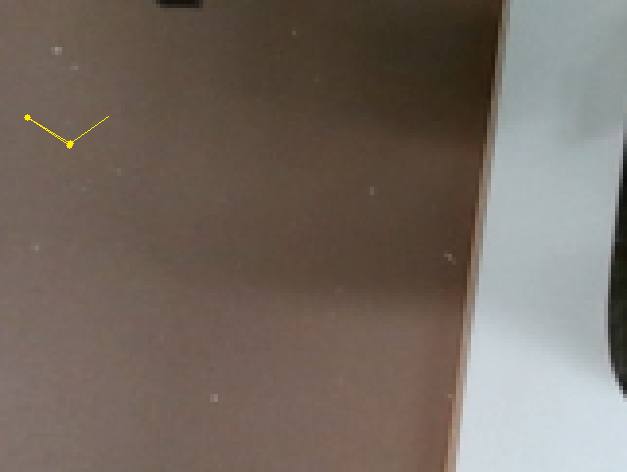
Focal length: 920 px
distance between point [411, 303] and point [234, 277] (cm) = 5.4
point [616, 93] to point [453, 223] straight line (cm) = 8.2
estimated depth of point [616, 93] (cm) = 21.5
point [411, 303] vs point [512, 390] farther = point [411, 303]
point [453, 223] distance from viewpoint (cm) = 28.5
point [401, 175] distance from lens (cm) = 28.3
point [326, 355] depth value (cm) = 27.1
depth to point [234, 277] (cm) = 26.8
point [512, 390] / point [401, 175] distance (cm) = 7.9
